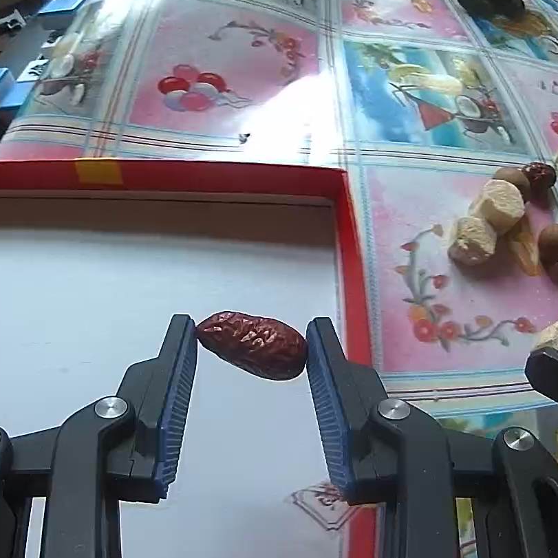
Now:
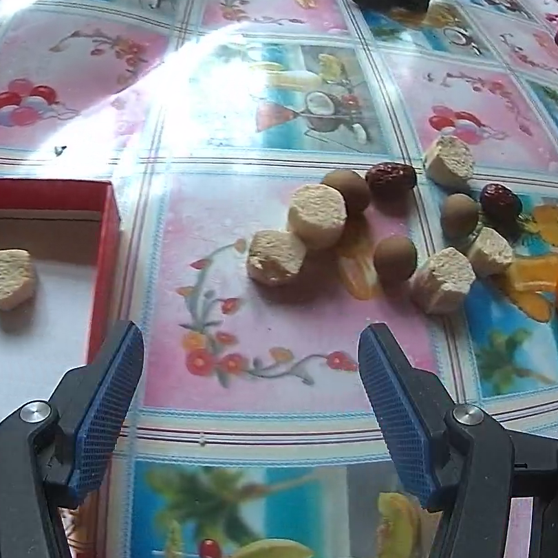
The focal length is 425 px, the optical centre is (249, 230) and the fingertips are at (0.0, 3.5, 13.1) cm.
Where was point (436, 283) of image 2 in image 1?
out of view
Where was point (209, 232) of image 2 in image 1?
[410, 218]
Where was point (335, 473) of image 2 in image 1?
[529, 416]
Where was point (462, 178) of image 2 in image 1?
out of view
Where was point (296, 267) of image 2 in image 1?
[492, 249]
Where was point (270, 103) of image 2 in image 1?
[427, 104]
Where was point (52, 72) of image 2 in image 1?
[216, 60]
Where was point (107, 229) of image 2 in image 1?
[348, 214]
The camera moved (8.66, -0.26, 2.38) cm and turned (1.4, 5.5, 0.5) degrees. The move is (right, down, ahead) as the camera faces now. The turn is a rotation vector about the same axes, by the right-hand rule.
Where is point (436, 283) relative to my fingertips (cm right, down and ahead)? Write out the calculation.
Same point in image 1: out of view, so can't triangulate
Estimated depth ≈ 17.6 cm
Right of the camera ≈ 8.4 cm
Down from the camera ≈ 2.4 cm
From the fingertips = (right, down, depth) - fingertips = (8.4, 2.4, 17.6) - (0.0, 3.5, 13.1) = (8.4, -1.1, 4.5) cm
Would closing now pinch that exact spot? no
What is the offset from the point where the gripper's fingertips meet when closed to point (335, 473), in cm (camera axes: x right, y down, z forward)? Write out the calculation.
Same point in image 1: (529, 416)
Lens distortion: too large to triangulate
Estimated depth ≈ 14.4 cm
Right of the camera ≈ 3.4 cm
Down from the camera ≈ 9.5 cm
From the fingertips = (right, down, depth) - fingertips = (3.4, 9.5, 14.4) - (0.0, 3.5, 13.1) = (3.4, 6.0, 1.3) cm
Would closing now pinch that exact spot? no
